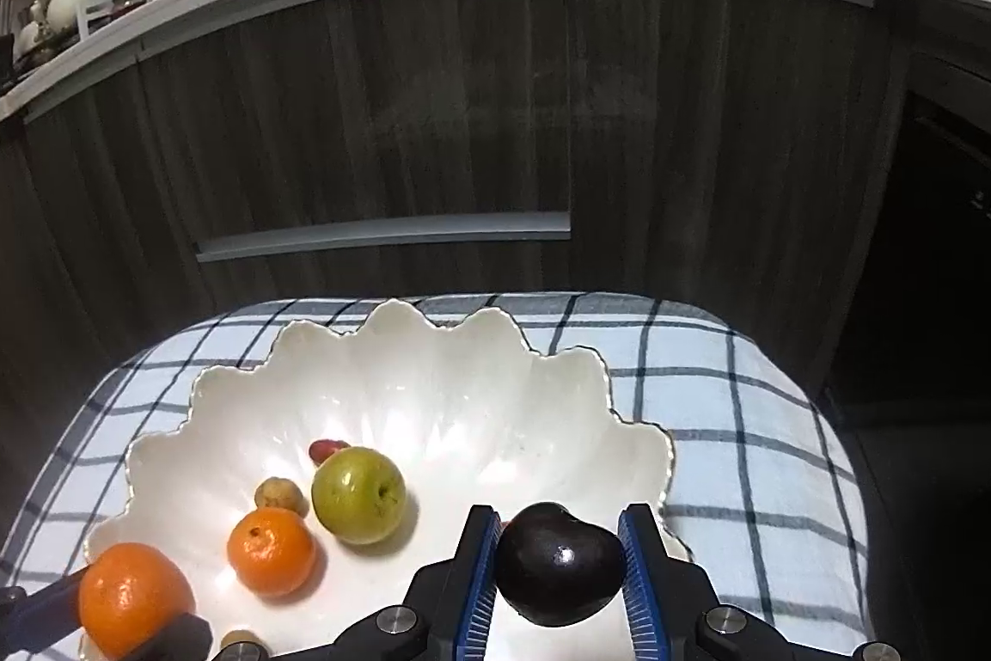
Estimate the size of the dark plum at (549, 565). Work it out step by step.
Physical size ≈ 2.8 cm
Opposite edges: (499, 539), (613, 599)
Apparent size = √((613 - 499)² + (599 - 539)²) = 129 px
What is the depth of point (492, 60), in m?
0.513
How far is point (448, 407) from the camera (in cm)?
29.7
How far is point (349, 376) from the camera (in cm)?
29.8
